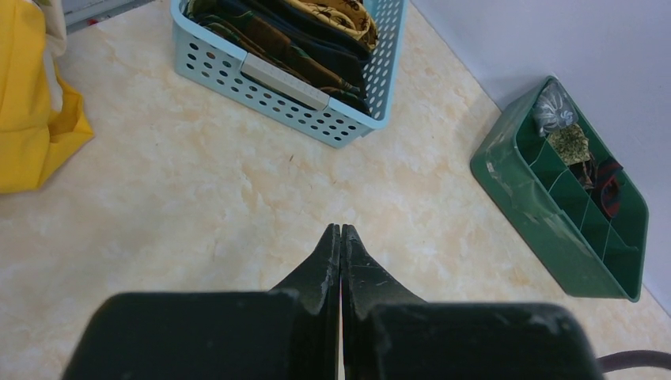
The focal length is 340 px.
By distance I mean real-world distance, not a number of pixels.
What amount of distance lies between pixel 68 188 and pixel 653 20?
0.696 m

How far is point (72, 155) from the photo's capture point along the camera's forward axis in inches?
10.59

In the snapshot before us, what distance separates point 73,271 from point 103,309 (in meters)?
0.280

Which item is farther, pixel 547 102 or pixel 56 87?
pixel 547 102

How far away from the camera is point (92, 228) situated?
0.859 feet

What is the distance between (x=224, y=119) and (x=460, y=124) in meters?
0.362

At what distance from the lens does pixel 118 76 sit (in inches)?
11.96

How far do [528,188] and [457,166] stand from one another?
3.84 inches

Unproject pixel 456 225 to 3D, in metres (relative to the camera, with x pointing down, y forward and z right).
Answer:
(0.048, 0.463, 0.156)

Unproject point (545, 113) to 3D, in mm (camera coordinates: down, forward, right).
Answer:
(-112, 499, 301)

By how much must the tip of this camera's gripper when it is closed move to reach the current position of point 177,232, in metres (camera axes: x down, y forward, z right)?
(0.017, 0.142, -0.140)

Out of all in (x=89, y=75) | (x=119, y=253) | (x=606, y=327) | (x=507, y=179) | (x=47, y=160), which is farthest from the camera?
(x=606, y=327)

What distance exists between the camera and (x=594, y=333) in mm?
547

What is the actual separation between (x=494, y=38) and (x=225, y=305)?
659 millimetres

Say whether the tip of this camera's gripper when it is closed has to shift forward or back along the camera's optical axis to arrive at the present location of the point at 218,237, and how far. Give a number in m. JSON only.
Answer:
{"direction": "forward", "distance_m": 0.157}

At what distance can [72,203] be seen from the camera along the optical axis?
0.853ft

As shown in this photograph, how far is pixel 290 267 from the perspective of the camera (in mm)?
332

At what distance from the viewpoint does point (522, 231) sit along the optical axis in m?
0.515

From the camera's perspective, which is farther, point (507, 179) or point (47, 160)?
point (507, 179)

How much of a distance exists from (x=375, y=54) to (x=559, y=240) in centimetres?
36.4

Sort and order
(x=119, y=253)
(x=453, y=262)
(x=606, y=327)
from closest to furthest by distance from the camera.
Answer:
(x=119, y=253) < (x=453, y=262) < (x=606, y=327)

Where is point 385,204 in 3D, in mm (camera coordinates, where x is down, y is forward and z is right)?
(18, 413, 54)

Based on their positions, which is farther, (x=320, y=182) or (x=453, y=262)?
(x=453, y=262)

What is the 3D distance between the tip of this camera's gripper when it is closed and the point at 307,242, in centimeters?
20.4

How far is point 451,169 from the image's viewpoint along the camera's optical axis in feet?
1.618

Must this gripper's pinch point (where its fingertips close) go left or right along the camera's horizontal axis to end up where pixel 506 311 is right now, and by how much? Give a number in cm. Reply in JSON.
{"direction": "right", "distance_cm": 1.6}

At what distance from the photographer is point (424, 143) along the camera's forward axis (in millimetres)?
480
